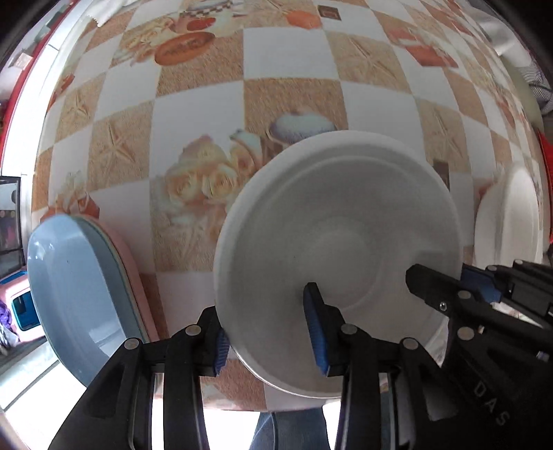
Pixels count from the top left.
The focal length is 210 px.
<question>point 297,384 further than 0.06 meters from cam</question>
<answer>Yes.</answer>
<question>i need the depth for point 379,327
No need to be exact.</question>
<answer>The depth is 0.11 meters.</answer>
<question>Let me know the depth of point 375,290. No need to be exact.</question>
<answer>Depth: 0.12 meters.</answer>
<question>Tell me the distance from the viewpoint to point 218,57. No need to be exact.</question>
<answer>0.12 meters, roughly.</answer>
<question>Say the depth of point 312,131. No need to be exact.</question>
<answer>About 0.13 meters.</answer>
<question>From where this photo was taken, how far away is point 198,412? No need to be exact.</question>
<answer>Close to 0.04 meters.</answer>
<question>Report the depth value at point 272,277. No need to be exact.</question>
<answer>Close to 0.12 meters.</answer>
